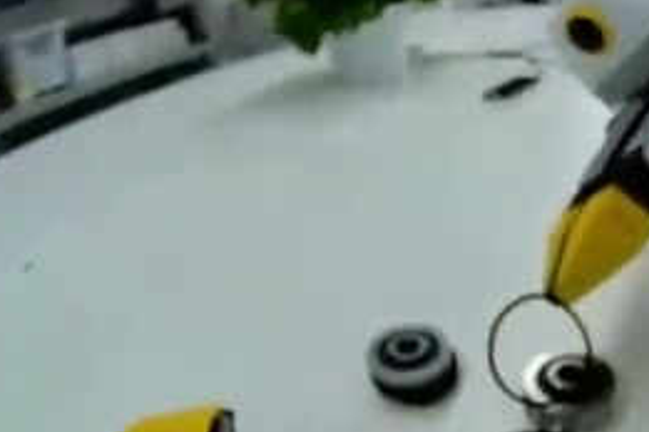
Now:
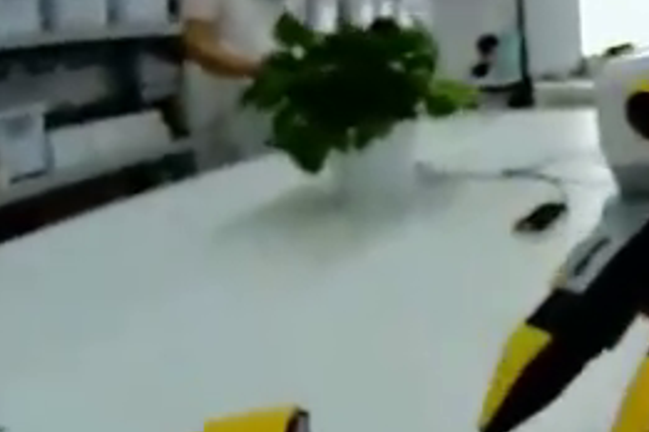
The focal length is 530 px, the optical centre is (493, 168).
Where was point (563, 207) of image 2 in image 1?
[534, 80]
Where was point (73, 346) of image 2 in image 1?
[94, 204]
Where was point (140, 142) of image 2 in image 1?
[158, 49]
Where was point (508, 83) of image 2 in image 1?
out of view
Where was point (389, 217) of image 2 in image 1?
[377, 91]
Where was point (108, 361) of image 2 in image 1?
[122, 210]
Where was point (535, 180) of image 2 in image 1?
[517, 59]
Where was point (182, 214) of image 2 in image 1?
[195, 101]
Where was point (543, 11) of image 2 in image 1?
out of view
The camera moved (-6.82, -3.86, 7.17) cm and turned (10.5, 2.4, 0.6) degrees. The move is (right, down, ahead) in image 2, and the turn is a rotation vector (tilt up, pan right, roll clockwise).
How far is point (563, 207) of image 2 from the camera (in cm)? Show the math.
In image 1: (534, 80)
Lens distortion: small
Without the rotation = (534, 80) rotated by (-10.5, -2.4, -0.6) degrees = (511, 178)
Shift in x = 511 - 563 = -52 px
Pixels from centre = 511 - 493 = 18 px
Depth = (focal length · move right - pixels from centre · move ahead) / shift = (530 · (-6.82) - 18 · 7.17) / (-52) = (-3614.6 - 129.06) / (-52) = -3743.66 / (-52) = 72.0 cm
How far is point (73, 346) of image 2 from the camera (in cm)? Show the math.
In image 1: (94, 204)
Lens distortion: too large to triangulate
Estimated depth ≈ 35.4 cm
